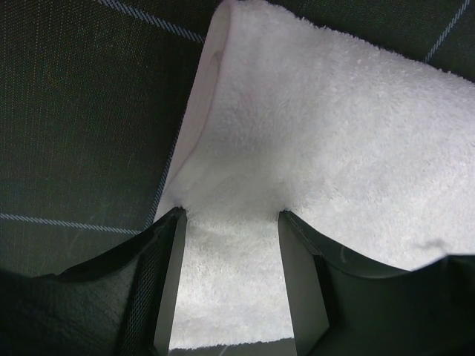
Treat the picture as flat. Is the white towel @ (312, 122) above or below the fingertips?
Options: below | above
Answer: above
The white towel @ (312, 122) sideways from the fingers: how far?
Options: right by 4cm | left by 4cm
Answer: right by 4cm
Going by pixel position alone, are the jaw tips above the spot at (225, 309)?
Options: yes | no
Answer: yes
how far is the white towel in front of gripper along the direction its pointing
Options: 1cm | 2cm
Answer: 2cm
